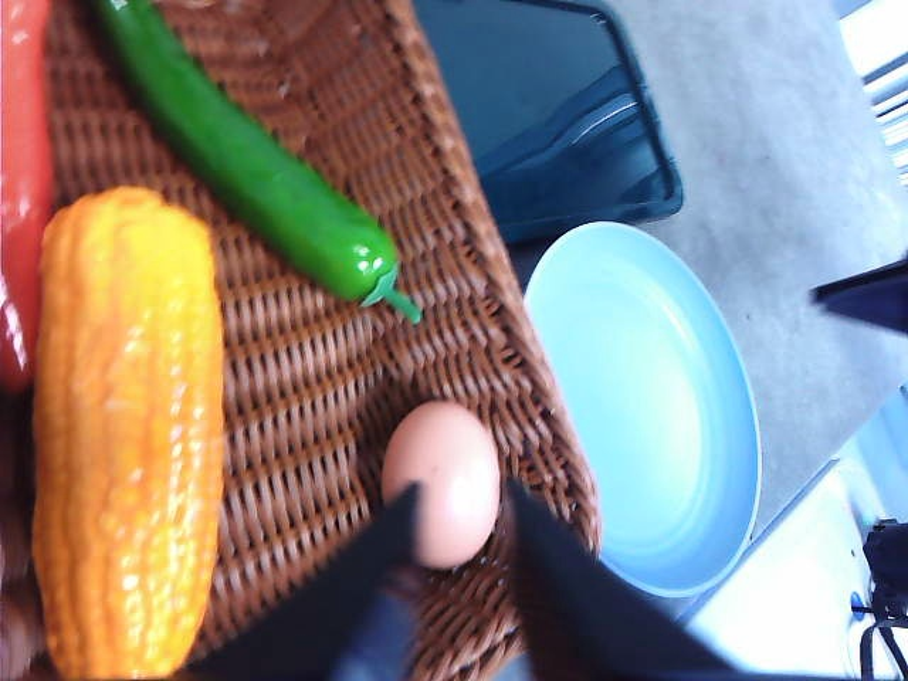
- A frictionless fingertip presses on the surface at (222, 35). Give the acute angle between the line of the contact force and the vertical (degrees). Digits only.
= 2
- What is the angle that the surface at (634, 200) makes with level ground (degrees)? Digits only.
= 5
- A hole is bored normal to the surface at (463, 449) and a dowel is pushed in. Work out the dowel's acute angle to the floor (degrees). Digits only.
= 72
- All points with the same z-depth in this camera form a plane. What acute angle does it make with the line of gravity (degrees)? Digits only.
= 50
